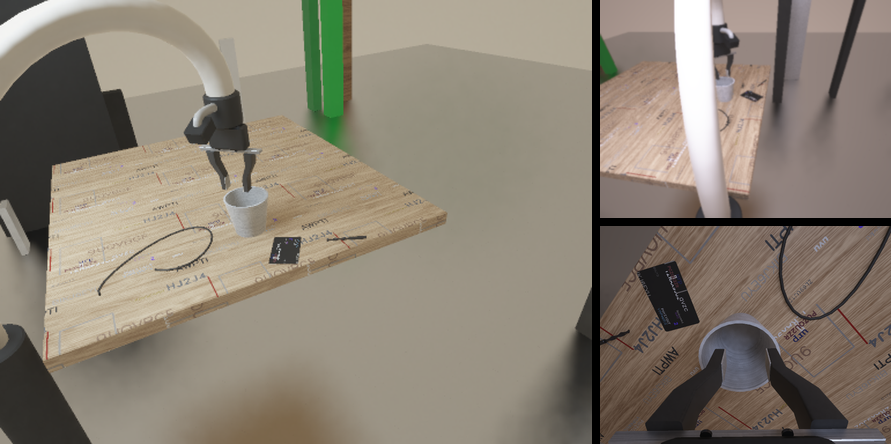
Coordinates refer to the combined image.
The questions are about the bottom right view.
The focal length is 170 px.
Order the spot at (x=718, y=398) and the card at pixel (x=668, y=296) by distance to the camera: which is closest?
the card at pixel (x=668, y=296)
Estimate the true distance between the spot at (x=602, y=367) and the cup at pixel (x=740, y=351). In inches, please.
8.8 inches
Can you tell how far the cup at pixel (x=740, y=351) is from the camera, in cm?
25.5 centimetres
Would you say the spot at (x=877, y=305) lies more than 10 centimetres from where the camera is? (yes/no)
yes
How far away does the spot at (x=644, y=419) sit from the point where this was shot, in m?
0.317 metres
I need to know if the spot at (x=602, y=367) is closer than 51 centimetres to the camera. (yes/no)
yes
